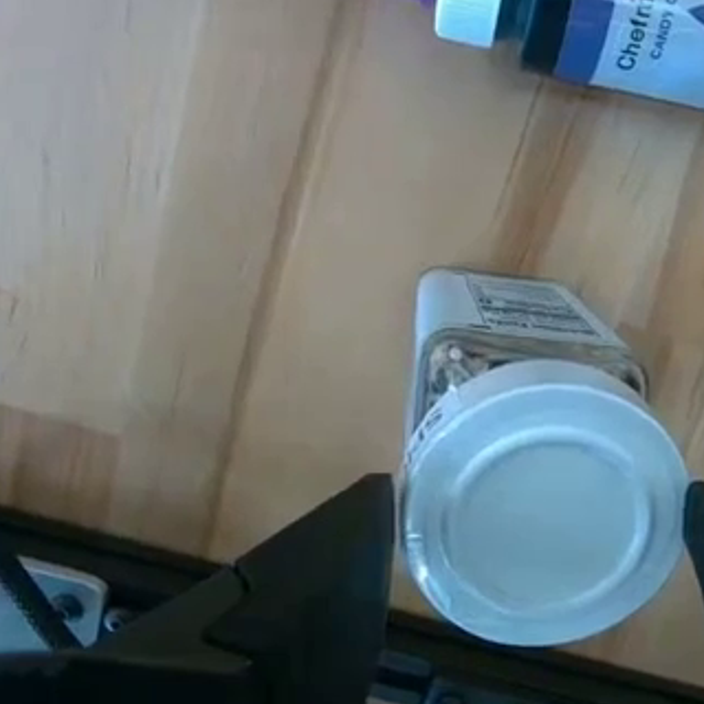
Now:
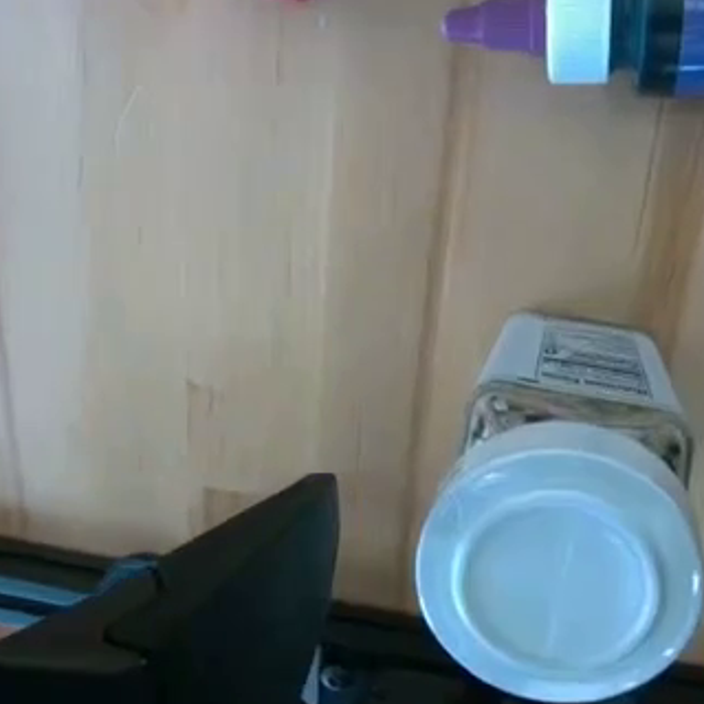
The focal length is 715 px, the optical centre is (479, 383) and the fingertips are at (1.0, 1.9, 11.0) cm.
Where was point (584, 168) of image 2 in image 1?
[456, 132]
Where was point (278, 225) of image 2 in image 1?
[120, 122]
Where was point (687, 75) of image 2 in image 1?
[568, 58]
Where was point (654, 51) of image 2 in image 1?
[539, 29]
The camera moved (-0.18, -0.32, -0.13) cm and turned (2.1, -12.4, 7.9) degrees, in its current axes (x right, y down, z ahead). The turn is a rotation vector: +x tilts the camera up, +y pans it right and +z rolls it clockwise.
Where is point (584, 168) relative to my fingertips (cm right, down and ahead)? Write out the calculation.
Same point in image 1: (456, 132)
Lens distortion: small
With the camera's turn undone = (456, 132) rotated by (-2.1, 12.4, -7.9) degrees = (578, 153)
Shift in y = 153 − 168 = -15 px
Pixels from centre = 153 − 383 = -230 px
Depth = (focal length × move down − pixels from centre × move ahead) ÷ shift = (715 × (-0.32) − (-230) × (-0.13)) ÷ (-15) = (-228.8 − 29.9) ÷ (-15) = -258.7 ÷ (-15) = 17.2 cm
Right of the camera = (x − centre x) × depth ÷ focal length = (584 − 479) × 17.2 ÷ 715 = 2.5 cm
Down from the camera = (y − centre y) × depth ÷ focal length = (168 − 383) × 17.2 ÷ 715 = -5.2 cm
Offset = (right, down, depth) − fingertips = (2.5, -5.2, 17.2) − (1.0, 1.9, 11.0) = (1.5, -7.1, 6.2) cm
Between the fingers? no
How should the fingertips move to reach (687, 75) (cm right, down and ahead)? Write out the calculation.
Same point in image 1: (568, 58)
Lens distortion: small
With the camera's turn undone = (568, 58) rotated by (-2.1, 12.4, -7.9) degrees = (682, 55)
Shift in y = 55 − 75 = -20 px
Pixels from centre = 55 − 383 = -328 px
Depth = (focal length × move down − pixels from centre × move ahead) ÷ shift = (715 × (-0.32) − (-328) × (-0.13)) ÷ (-20) = (-228.8 − 42.64) ÷ (-20) = -271.44 ÷ (-20) = 13.6 cm
Right of the camera = (x − centre x) × depth ÷ focal length = (687 − 479) × 13.6 ÷ 715 = 4.0 cm
Down from the camera = (y − centre y) × depth ÷ focal length = (75 − 383) × 13.6 ÷ 715 = -5.9 cm
Offset = (right, down, depth) − fingertips = (4.0, -5.9, 13.6) − (1.0, 1.9, 11.0) = (3.0, -7.8, 2.6) cm
Between the fingers? no
